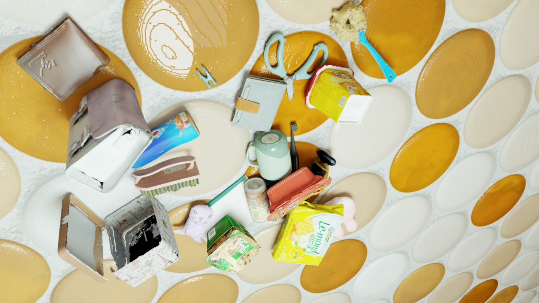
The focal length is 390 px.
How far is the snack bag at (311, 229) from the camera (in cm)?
114.7
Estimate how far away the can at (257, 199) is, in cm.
102.1
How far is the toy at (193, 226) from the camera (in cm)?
99.4
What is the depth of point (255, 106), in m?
0.863
